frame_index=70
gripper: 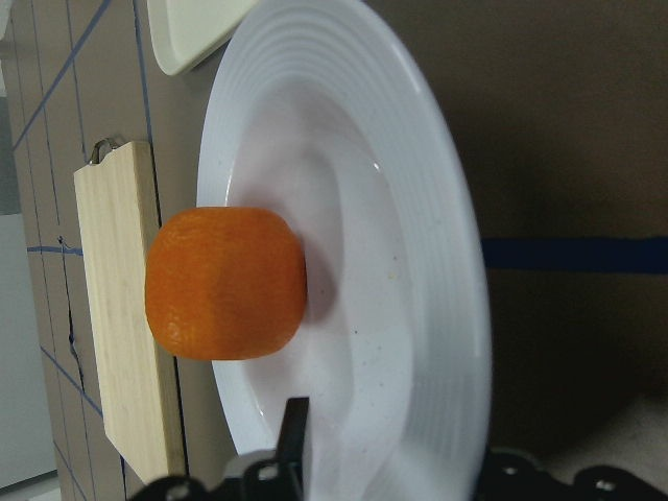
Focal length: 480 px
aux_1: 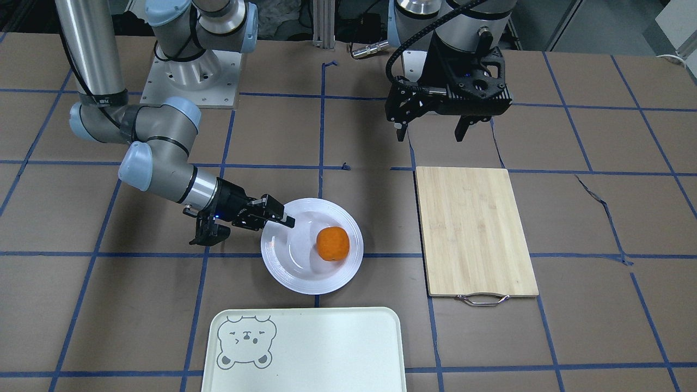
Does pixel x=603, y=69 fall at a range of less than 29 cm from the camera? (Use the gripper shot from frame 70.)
Yes
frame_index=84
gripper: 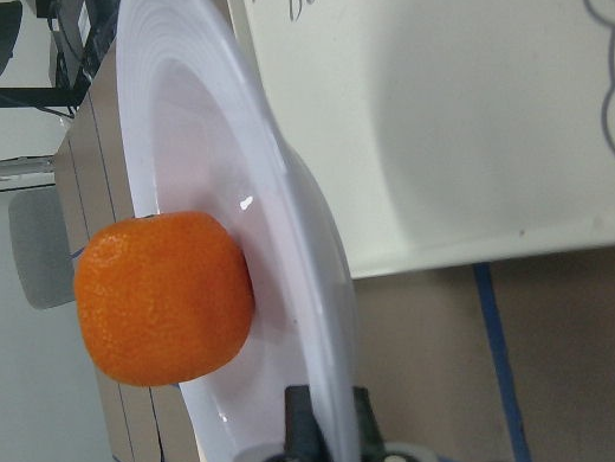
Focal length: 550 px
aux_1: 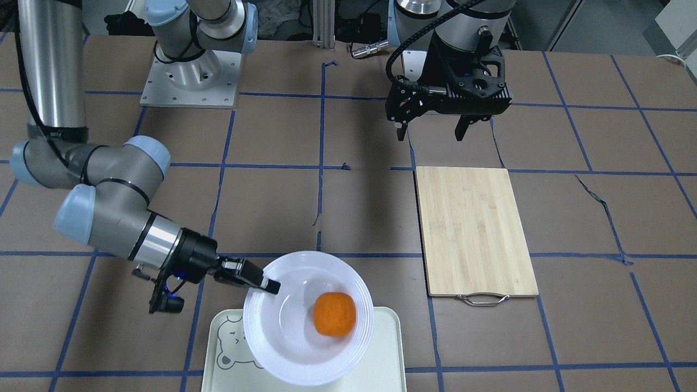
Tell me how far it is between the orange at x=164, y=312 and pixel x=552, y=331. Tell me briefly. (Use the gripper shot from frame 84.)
17.2 cm or so.
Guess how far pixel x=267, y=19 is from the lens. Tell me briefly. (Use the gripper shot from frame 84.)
I'd say 40.1 cm.
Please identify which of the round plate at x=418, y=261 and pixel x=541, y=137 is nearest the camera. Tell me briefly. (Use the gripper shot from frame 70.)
Going with the round plate at x=418, y=261.
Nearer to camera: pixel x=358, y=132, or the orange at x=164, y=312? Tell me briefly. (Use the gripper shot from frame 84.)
Should be the orange at x=164, y=312.
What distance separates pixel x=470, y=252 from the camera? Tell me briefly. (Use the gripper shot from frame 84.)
Looks like 28.0 cm.
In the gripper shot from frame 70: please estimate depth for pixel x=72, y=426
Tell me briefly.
Roughly 88.5 cm from the viewpoint.
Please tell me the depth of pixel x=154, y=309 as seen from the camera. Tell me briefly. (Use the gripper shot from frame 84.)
It's roughly 18.8 cm from the lens.
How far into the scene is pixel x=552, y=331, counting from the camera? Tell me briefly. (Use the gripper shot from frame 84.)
I'd estimate 25.0 cm.
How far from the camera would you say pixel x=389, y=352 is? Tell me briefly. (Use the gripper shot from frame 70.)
Pixel x=389, y=352 sits about 18.1 cm away.
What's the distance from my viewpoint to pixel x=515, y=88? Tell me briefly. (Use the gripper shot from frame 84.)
Its depth is about 24.5 cm.
